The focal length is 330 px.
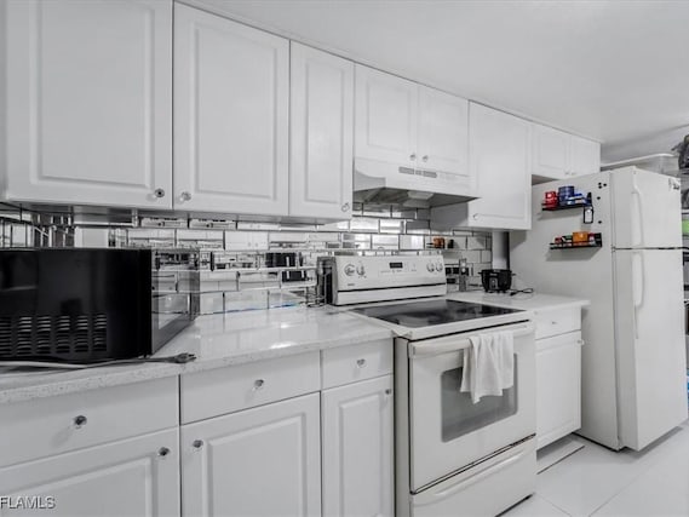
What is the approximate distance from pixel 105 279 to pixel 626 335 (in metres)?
2.62

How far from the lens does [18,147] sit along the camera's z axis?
3.75 feet

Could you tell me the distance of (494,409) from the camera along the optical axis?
1.56 metres

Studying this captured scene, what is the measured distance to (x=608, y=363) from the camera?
6.64 feet

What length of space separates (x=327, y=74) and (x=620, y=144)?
2.83 metres

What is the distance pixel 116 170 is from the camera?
127cm

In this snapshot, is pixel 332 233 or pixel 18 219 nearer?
pixel 18 219

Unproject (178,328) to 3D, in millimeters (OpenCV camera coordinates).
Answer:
(-654, 279, 1350)

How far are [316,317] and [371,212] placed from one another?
0.88 m

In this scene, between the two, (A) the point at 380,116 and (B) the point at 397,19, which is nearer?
(B) the point at 397,19

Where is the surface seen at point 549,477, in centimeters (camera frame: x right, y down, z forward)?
(115, 123, 181)

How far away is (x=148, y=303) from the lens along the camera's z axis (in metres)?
1.04

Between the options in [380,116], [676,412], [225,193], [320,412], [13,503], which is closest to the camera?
[13,503]

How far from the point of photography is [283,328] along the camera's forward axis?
142 cm

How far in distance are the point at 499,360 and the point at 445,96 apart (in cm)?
156

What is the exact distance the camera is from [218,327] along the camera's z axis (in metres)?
1.45

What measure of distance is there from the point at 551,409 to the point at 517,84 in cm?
196

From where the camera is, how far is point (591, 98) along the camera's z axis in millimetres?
2072

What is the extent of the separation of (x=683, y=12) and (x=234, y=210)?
2071 millimetres

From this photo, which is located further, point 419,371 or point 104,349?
point 419,371

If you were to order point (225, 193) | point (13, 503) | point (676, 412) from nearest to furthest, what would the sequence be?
1. point (13, 503)
2. point (225, 193)
3. point (676, 412)

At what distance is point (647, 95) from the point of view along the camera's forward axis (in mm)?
2017

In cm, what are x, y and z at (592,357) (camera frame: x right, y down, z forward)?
(163, 65, 211)
